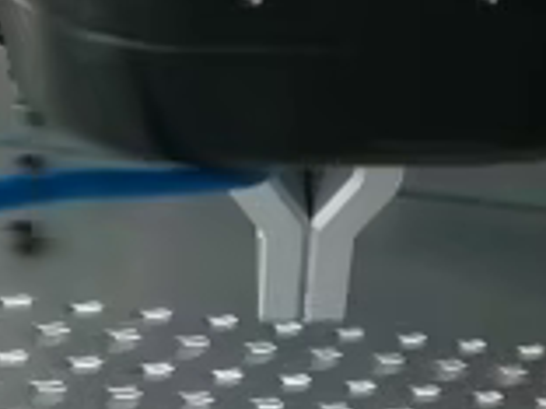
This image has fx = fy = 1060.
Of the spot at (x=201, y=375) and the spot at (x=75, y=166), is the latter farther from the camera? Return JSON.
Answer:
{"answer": true}
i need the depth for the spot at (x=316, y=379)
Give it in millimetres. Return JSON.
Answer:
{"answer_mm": 302}
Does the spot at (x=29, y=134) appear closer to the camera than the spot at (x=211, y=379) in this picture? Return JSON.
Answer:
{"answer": false}
